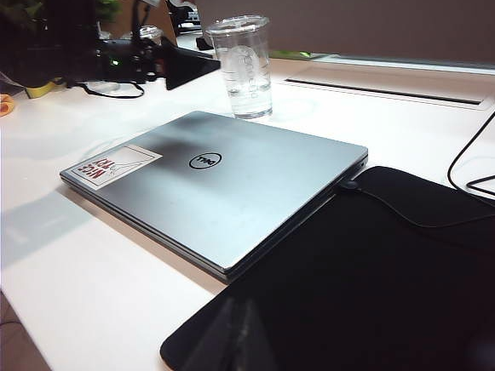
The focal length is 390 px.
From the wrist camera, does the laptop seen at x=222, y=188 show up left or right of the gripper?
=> left
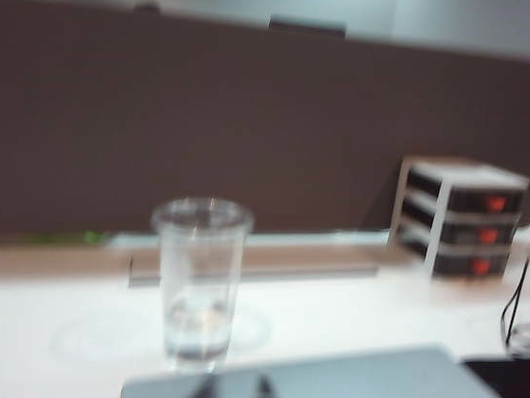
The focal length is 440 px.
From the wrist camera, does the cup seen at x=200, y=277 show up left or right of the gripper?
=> left
